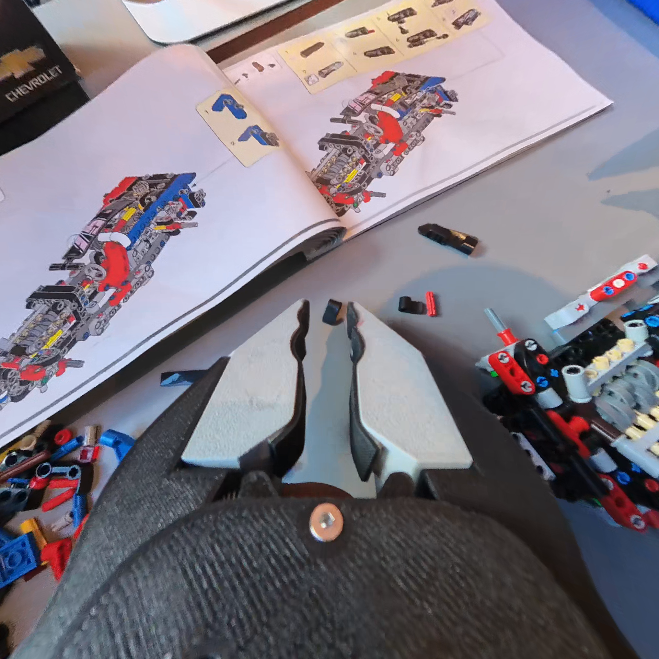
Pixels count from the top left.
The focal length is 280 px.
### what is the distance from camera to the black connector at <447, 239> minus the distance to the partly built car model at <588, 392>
Something like 58 millimetres.

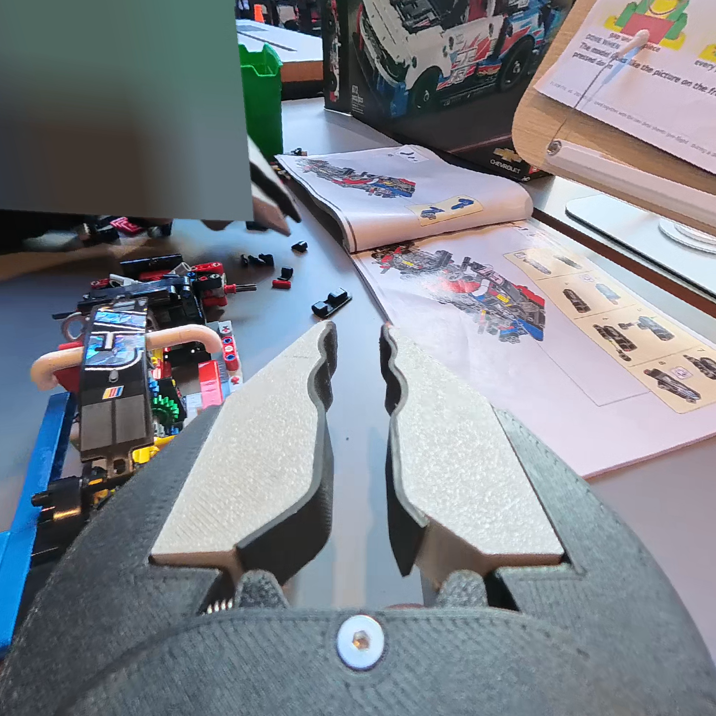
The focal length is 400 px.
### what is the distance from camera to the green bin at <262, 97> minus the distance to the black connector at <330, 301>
Something like 194 millimetres.

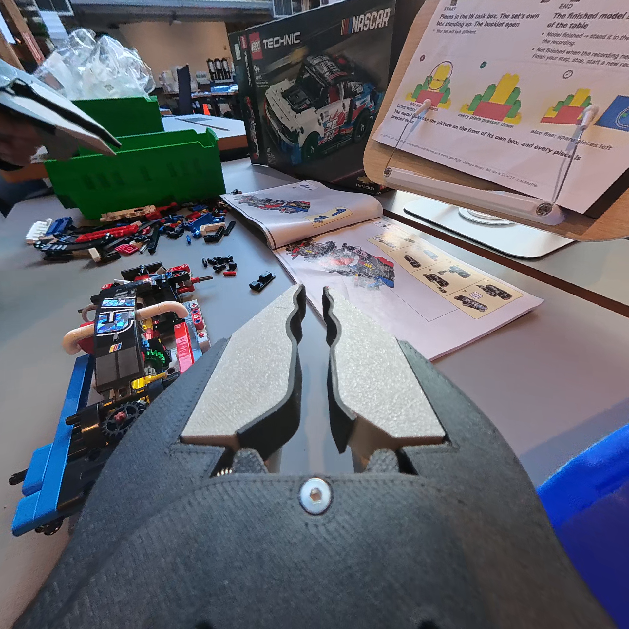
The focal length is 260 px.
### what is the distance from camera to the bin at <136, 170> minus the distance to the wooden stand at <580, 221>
Something like 230 millimetres.

